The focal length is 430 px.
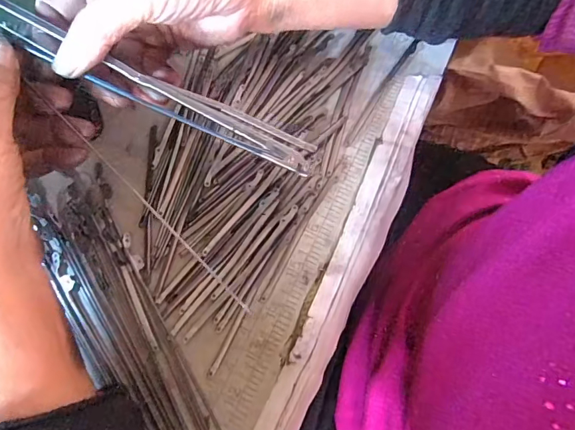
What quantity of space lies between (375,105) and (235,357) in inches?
7.02

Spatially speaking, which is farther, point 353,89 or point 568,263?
point 353,89

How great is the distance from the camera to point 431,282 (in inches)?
12.65

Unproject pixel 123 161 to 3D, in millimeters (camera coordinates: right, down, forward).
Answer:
(-102, -33, 252)

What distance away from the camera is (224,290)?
0.238 metres

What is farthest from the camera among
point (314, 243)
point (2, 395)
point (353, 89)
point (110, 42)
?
point (353, 89)

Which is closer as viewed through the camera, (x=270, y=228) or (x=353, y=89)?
(x=270, y=228)

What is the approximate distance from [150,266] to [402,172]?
0.530 feet

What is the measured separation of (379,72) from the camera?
291mm

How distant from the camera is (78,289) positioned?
0.228 meters

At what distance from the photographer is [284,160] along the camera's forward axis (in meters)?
0.216

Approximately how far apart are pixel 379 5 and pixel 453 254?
0.577 feet

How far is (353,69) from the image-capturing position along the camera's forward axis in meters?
0.283

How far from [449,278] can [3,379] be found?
0.264 meters

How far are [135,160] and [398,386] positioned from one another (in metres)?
0.224

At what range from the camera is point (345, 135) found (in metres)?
0.276

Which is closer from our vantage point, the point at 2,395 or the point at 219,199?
the point at 2,395

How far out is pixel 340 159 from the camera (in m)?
0.271

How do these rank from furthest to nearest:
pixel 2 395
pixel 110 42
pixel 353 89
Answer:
pixel 353 89 > pixel 110 42 > pixel 2 395

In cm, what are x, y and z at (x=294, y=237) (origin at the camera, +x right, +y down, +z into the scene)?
(0.3, 1.3, 25.4)

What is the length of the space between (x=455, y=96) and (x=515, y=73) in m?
0.064

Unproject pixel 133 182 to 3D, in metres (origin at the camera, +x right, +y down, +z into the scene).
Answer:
(-0.095, -0.020, 0.251)

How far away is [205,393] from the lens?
22.7 cm
